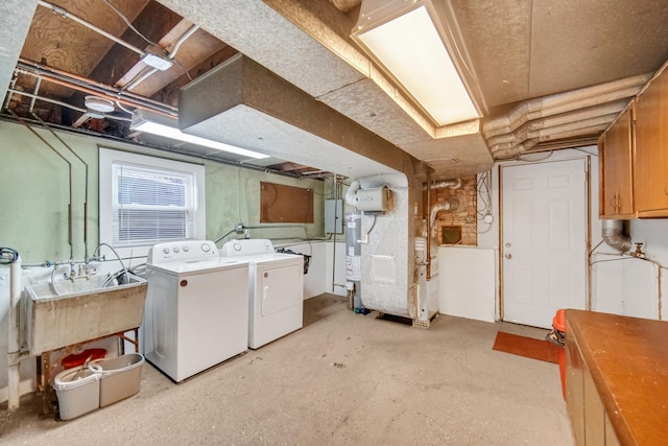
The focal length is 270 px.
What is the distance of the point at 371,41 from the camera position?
1.18 m

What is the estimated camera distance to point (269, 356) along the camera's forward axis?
9.12 ft

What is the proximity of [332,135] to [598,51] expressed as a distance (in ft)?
5.24

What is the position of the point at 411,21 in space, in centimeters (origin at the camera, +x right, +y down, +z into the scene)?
(30, -78, 104)

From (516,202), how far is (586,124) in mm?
1672

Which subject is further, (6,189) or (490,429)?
(6,189)

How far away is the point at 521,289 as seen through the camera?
366 cm

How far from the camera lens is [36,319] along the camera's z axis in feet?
5.86

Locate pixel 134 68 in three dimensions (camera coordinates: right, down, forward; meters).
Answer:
(-1.14, -0.88, 1.53)

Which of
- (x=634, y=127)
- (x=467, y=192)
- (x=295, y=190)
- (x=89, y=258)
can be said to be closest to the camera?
(x=634, y=127)

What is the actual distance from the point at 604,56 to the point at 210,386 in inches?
140

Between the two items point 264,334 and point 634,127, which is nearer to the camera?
point 634,127

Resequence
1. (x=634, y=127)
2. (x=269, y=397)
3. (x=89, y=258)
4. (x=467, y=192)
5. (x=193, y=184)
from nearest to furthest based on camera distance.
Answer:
(x=634, y=127) < (x=269, y=397) < (x=89, y=258) < (x=193, y=184) < (x=467, y=192)

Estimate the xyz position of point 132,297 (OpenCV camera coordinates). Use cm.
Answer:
(-162, 60, 216)

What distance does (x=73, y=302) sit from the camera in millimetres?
1904

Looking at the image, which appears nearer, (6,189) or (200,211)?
(6,189)

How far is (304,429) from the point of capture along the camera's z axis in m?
1.82

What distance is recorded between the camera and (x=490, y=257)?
3.75 meters

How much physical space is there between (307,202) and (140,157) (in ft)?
8.92

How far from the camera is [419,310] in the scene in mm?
3615

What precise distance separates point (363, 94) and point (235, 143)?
3.72 feet

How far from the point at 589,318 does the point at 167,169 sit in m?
3.88

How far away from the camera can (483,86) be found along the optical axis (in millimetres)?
1880
